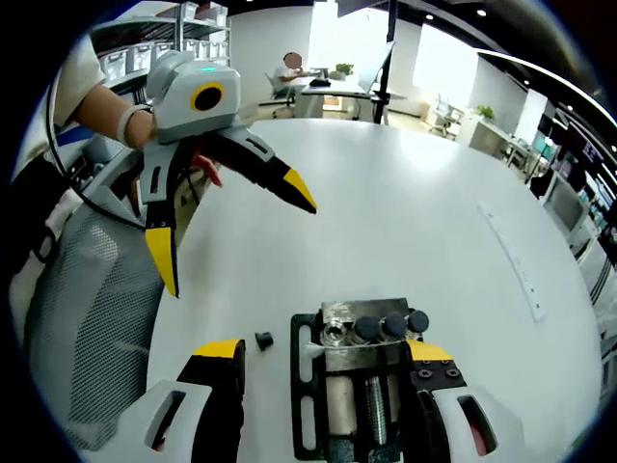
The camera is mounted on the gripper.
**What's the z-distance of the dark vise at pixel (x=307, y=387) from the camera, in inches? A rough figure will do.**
6 inches

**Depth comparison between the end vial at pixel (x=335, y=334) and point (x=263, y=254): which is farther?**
point (x=263, y=254)

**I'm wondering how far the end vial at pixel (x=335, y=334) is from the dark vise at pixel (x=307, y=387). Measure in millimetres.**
64 millimetres

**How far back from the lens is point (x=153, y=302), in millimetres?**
211 millimetres

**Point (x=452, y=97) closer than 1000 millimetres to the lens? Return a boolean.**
false

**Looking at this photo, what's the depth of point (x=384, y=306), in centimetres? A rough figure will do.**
17 centimetres

